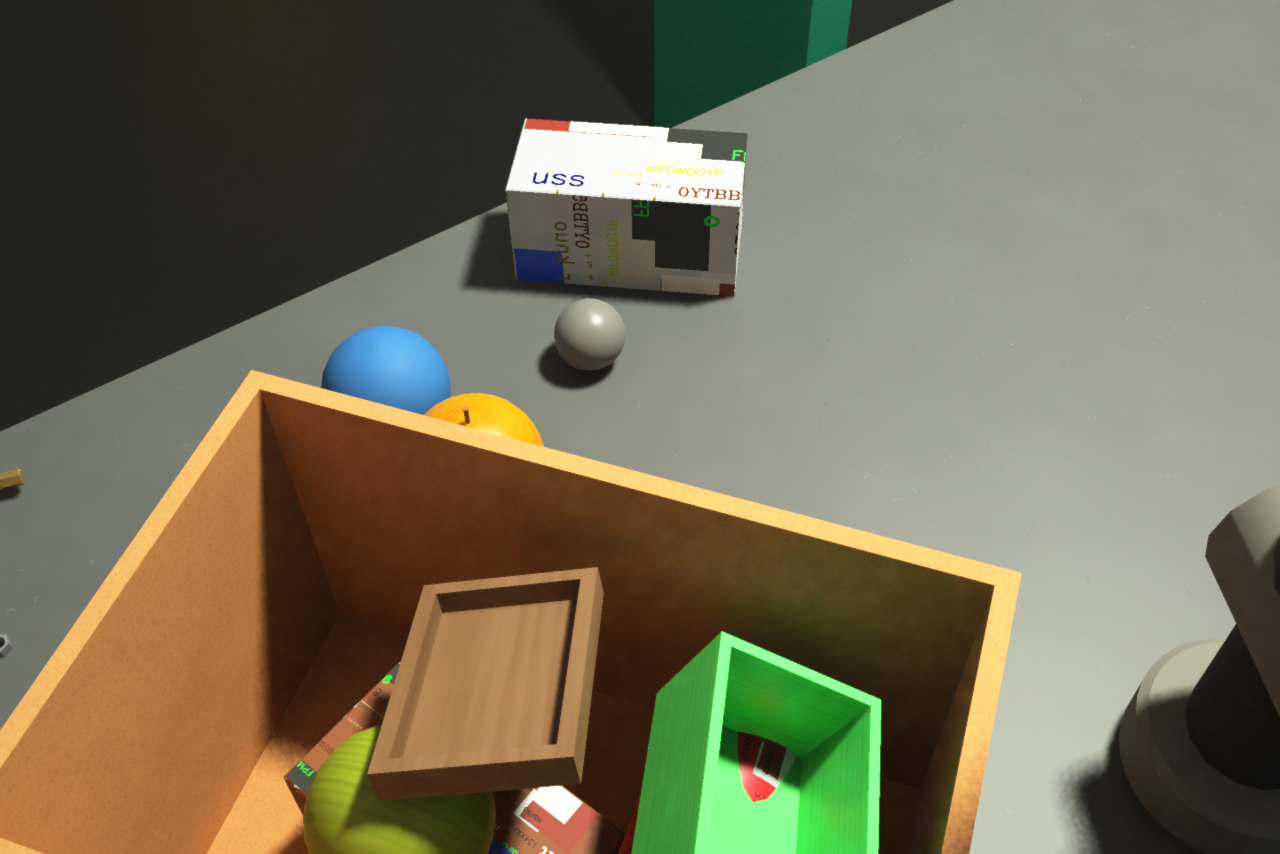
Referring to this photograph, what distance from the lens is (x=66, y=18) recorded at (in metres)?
2.357

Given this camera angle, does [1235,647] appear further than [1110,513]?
No

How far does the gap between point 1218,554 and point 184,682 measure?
401mm

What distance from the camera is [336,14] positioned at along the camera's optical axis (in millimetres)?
2355

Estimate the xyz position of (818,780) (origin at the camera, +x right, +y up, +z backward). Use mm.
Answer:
(63, -125, -467)

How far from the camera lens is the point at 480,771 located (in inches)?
16.65

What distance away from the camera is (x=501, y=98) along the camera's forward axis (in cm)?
219.7

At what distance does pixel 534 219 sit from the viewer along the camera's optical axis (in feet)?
2.461

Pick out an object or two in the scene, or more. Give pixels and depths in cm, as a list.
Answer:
- tray (492,687): 46.5 cm

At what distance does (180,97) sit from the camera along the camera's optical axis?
2.209m

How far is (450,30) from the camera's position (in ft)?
7.614

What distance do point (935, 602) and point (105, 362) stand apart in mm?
1610

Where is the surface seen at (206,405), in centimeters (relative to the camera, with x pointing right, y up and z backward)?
(-24.0, 1.2, -73.1)

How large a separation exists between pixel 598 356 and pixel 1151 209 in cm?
36.9

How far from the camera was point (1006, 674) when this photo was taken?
0.621 meters

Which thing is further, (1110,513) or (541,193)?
(541,193)

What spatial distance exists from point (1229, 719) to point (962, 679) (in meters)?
0.124

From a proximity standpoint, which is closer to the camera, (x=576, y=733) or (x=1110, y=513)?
(x=576, y=733)
